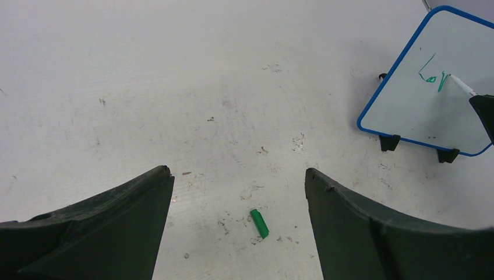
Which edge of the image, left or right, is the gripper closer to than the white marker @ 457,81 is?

left

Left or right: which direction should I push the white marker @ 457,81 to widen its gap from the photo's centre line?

right

